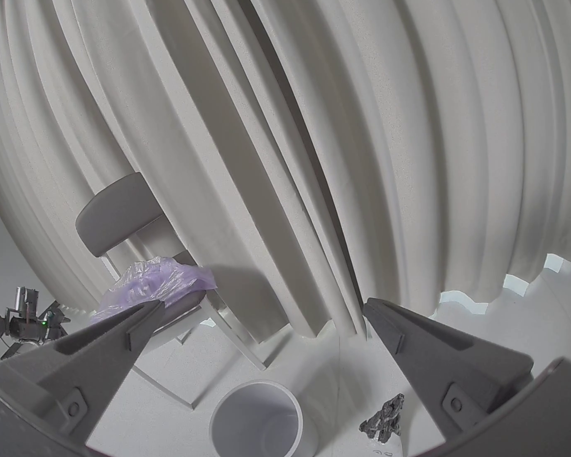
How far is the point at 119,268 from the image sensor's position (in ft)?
2.750

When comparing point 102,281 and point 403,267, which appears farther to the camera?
point 102,281

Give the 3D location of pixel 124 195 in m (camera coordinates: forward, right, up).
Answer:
(0.657, -0.593, 0.108)

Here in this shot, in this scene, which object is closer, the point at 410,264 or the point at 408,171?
the point at 408,171

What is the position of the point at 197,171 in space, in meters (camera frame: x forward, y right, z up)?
(0.522, -0.232, 0.147)

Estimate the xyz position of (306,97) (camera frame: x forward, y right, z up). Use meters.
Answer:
(0.331, 0.041, 0.224)

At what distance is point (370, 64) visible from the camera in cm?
32.0

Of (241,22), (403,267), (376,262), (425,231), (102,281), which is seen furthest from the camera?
(102,281)

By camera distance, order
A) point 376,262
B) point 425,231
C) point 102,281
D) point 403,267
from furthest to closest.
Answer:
point 102,281 > point 403,267 > point 376,262 > point 425,231

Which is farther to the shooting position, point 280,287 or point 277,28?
point 280,287

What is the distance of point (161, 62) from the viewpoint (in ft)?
1.129

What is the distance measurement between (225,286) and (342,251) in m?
0.391

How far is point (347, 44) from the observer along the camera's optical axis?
32.7cm

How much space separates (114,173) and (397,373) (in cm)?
118.8

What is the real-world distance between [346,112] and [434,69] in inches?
8.82

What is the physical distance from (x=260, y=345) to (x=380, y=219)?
2.209 ft

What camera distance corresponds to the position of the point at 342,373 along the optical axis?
64.2cm

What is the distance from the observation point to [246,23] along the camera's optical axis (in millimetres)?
272

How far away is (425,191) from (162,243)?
0.921 meters

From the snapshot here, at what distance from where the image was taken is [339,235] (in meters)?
0.513

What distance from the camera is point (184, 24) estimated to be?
298 millimetres

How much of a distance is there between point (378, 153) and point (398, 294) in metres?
0.491

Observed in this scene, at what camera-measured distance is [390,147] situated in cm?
40.5
